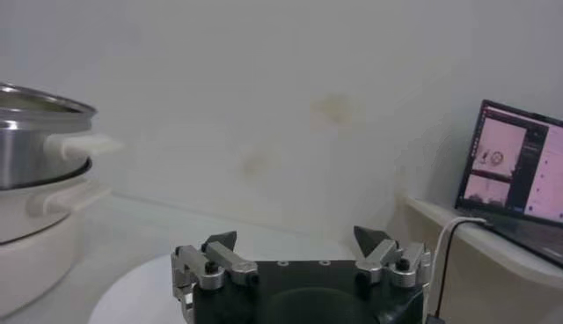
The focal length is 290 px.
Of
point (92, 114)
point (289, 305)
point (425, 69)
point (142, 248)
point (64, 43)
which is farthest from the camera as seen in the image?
point (425, 69)

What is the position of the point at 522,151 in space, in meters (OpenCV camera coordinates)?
(0.568, -0.037, 0.681)

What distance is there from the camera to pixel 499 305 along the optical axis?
2.682 ft

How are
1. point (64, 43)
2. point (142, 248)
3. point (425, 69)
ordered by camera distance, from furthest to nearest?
1. point (425, 69)
2. point (64, 43)
3. point (142, 248)

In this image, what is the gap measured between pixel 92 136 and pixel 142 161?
0.375 m

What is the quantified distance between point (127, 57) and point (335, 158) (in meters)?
0.538

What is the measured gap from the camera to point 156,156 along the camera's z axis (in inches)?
27.09

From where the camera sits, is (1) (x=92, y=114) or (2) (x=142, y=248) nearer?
(1) (x=92, y=114)

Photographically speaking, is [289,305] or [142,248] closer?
[289,305]

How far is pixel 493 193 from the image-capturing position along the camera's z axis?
0.679 meters

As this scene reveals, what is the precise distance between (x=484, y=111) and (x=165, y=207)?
0.772 metres

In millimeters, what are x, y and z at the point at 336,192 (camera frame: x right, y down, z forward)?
(136, 64, 746)

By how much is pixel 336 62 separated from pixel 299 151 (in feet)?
0.759

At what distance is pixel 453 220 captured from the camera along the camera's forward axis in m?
0.554

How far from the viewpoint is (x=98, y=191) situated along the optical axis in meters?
0.349

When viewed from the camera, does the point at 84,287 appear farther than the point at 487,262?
No

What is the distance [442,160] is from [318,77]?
393 mm

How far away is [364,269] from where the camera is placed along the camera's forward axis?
155 mm

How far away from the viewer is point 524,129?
676mm

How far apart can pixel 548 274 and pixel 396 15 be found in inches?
23.61

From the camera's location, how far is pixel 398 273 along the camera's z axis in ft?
0.500

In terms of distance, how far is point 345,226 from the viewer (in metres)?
0.763

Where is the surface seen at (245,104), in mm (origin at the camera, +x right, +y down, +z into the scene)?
(-90, -150, 690)
